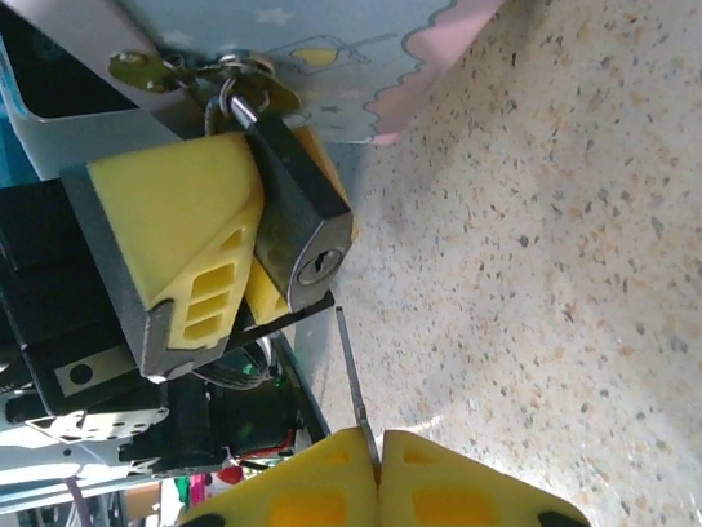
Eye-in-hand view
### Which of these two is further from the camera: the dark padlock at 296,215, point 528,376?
Point 528,376

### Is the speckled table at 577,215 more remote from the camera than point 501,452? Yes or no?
No

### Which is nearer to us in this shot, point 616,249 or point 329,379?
Point 616,249

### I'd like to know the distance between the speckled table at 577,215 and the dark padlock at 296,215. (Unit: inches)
2.6in

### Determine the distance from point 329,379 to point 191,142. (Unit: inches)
10.9in

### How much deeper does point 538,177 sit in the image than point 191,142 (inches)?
1.0in

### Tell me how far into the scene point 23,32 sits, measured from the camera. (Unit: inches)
5.8in

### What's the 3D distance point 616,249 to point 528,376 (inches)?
1.9in

